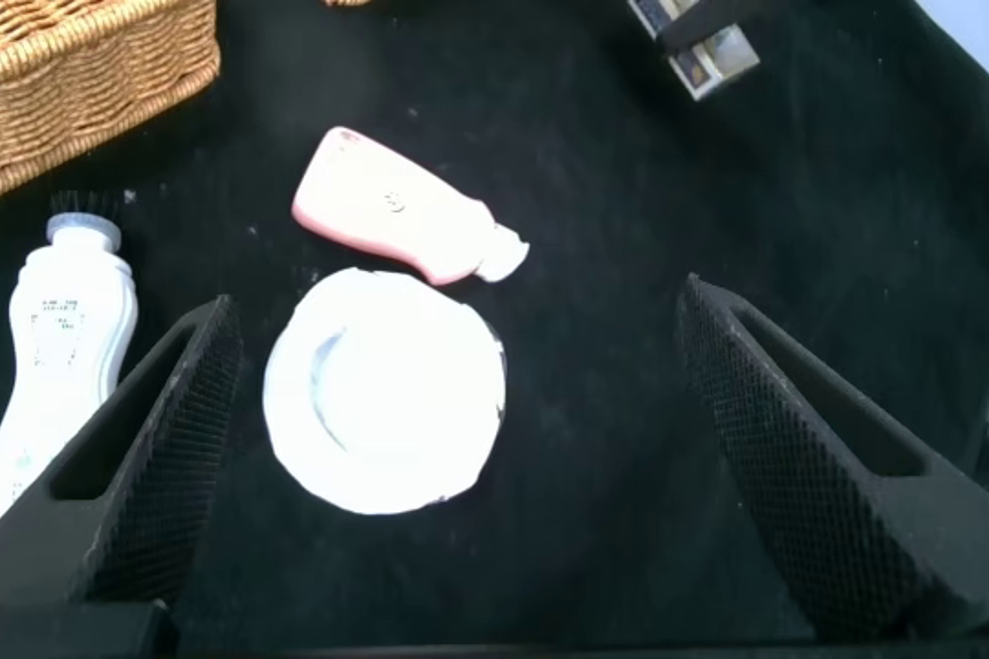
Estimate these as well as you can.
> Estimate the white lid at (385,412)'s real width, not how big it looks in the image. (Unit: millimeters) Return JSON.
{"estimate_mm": 98}
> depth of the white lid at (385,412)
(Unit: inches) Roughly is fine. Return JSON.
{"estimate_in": 9}
